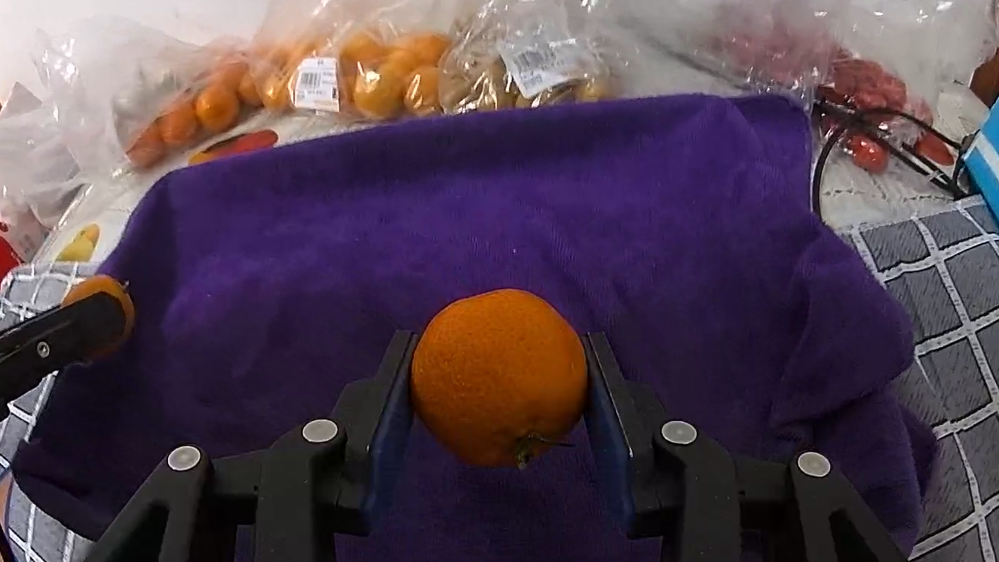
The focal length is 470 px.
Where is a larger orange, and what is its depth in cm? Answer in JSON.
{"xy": [497, 366], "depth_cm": 9.2}
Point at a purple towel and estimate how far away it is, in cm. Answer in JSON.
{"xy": [664, 224], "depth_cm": 19.2}
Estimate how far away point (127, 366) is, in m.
0.165
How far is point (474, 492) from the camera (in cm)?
12.6
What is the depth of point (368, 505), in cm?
6.4
